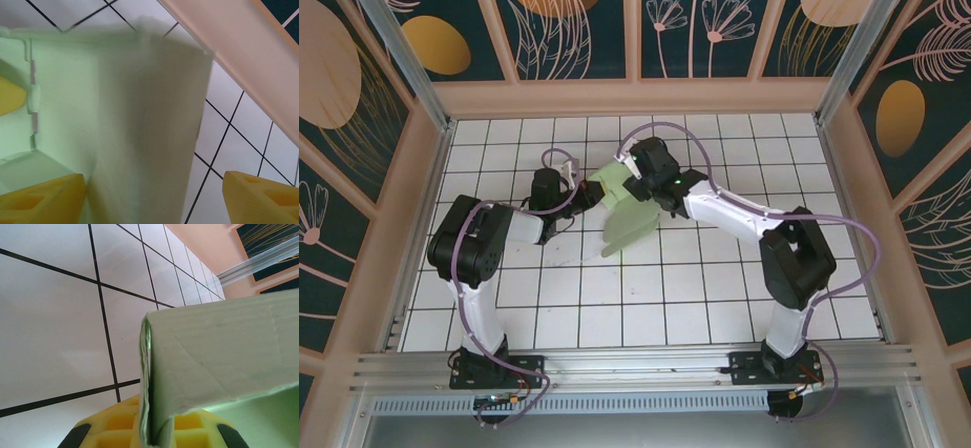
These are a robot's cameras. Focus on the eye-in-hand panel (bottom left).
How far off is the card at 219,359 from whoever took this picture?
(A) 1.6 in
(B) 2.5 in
(B) 2.5 in
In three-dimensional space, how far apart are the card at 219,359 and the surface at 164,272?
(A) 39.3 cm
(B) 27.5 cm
(B) 27.5 cm
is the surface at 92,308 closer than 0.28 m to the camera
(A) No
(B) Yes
(B) Yes
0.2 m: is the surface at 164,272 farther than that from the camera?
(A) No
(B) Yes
(B) Yes
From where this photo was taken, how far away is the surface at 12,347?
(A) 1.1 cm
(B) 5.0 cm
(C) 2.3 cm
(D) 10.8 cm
(D) 10.8 cm
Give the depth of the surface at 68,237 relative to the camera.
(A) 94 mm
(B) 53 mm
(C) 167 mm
(C) 167 mm
